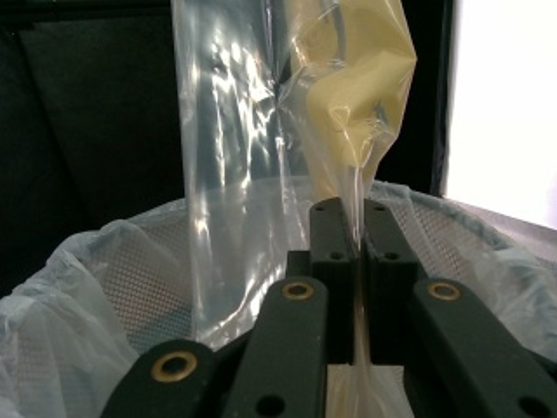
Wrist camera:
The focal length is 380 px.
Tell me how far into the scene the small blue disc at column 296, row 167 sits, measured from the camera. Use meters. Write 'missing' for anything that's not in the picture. missing
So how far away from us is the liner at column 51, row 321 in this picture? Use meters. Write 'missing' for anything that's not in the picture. 0.19
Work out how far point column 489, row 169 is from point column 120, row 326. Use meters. 1.80
